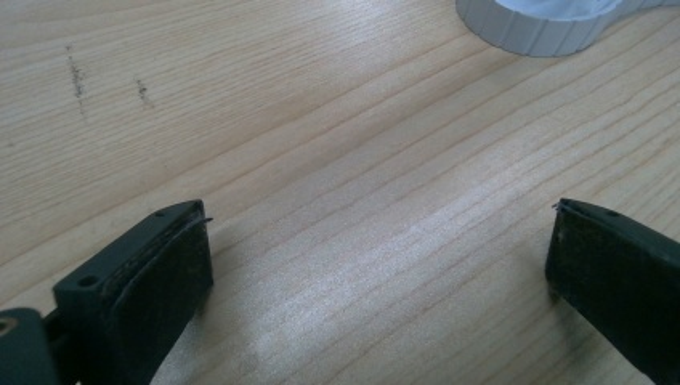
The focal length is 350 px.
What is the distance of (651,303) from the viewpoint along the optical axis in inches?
2.36

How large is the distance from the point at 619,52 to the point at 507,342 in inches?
4.80

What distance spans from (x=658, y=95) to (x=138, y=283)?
0.557ft

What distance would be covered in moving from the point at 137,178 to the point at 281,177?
0.046 m

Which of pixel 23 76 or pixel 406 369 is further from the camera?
pixel 23 76

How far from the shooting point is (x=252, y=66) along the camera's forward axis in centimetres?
13.2

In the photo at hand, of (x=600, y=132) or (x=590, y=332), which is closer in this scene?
(x=590, y=332)

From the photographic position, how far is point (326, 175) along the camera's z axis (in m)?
0.111

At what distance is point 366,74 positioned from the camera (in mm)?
130

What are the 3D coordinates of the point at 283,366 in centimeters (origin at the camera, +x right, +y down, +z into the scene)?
(-1.4, 4.3, 8.7)

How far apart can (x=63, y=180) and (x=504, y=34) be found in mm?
162

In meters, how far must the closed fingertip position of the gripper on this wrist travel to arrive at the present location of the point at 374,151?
0.021

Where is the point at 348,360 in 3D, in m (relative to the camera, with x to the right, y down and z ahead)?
(0.002, 0.042, 0.087)

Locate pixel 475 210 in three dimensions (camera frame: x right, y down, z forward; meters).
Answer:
(0.041, 0.005, 0.105)

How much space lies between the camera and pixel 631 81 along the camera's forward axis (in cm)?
12.7

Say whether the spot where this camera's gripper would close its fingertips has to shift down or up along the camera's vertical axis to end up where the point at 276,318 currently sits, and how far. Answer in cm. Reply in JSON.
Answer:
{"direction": "down", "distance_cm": 2.6}

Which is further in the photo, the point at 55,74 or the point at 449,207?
the point at 55,74

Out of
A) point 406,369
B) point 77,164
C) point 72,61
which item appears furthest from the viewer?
point 72,61

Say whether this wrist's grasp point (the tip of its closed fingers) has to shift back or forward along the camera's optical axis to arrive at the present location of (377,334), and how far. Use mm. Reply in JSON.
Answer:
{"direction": "back", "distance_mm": 24}

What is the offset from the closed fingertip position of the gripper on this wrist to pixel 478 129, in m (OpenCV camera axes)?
(0.038, -0.029, 0.005)

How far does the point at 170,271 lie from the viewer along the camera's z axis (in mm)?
71

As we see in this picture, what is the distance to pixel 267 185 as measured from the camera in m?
0.109

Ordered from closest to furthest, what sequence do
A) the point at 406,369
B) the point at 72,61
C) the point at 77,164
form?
the point at 406,369 < the point at 77,164 < the point at 72,61

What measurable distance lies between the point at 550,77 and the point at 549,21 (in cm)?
1.9

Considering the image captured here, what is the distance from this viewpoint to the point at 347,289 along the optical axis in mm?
95

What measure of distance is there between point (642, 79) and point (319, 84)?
119 mm

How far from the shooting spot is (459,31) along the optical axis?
0.458 ft
